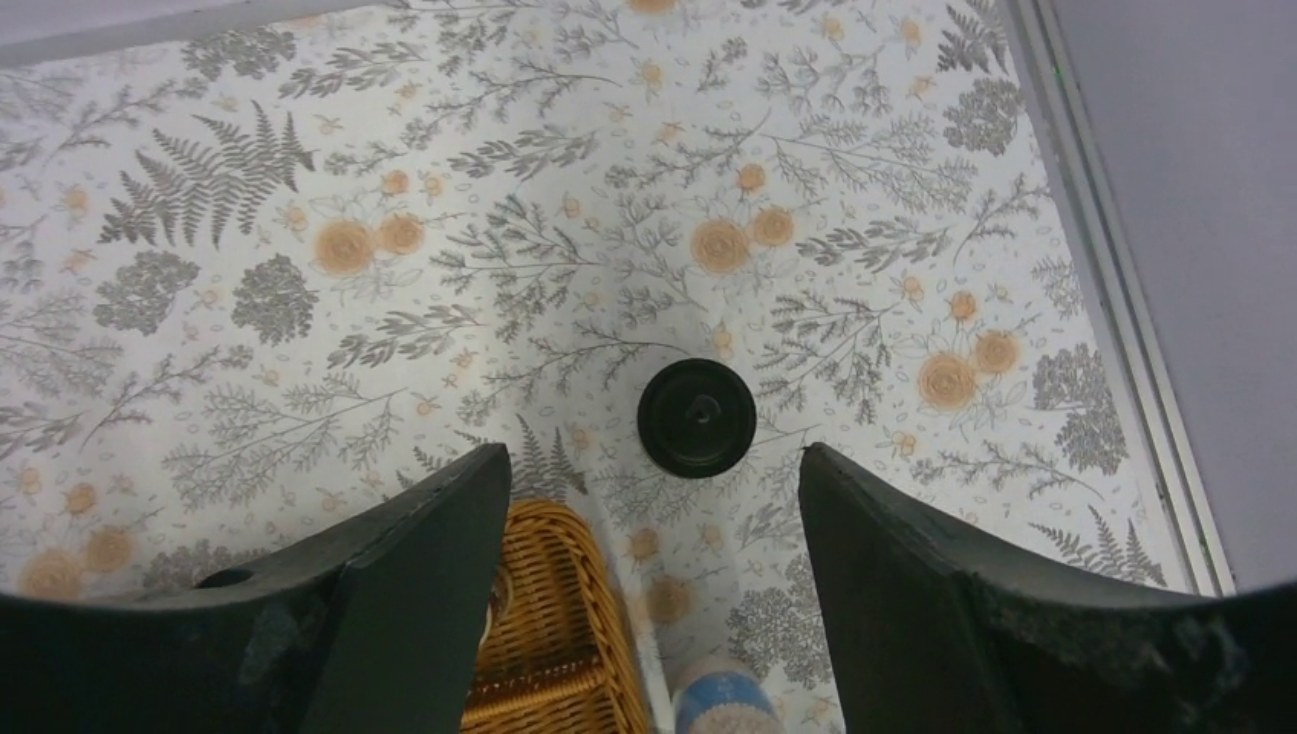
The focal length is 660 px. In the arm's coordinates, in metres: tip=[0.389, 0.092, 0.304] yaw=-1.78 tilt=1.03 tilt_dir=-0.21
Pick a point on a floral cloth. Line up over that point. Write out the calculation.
Floral cloth: at (384, 225)
Spot straight below the gripper: (654, 467)
Gap right in the image ≈ -0.189 m
Gap up in the image ≈ 0.169 m
Image right, in the arm's axes = (cos(yaw), sin(yaw)) = (cos(-1.78), sin(-1.78)) = (-0.208, -0.978)
Image up, in the arm's axes = (-sin(yaw), cos(yaw)) = (0.978, -0.208)
Move = gap right * image right + gap up * image up = -0.189 * (-0.208, -0.978) + 0.169 * (0.978, -0.208) = (0.205, 0.150) m
Target = tip + move = (0.389, 0.092) + (0.205, 0.150) = (0.594, 0.242) m
Length of the move = sqrt(0.205^2 + 0.150^2) = 0.254 m
Lined up before moving (within 0.02 m)? 0.254 >= 0.02, so no
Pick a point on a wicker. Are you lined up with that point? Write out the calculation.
Wicker: at (555, 681)
Spot straight below the gripper: (654, 467)
Gap right in the image ≈ -0.055 m
Gap up in the image ≈ -0.119 m
Image right, in the arm's axes = (cos(yaw), sin(yaw)) = (cos(-1.78), sin(-1.78)) = (-0.208, -0.978)
Image up, in the arm's axes = (-sin(yaw), cos(yaw)) = (0.978, -0.208)
Move = gap right * image right + gap up * image up = -0.055 * (-0.208, -0.978) + (-0.119) * (0.978, -0.208) = (-0.105, 0.079) m
Target = tip + move = (0.389, 0.092) + (-0.105, 0.079) = (0.284, 0.171) m
Length of the move = sqrt((-0.105)^2 + 0.079^2) = 0.131 m
Lined up (within 0.02 m)? 0.131 >= 0.02, so no
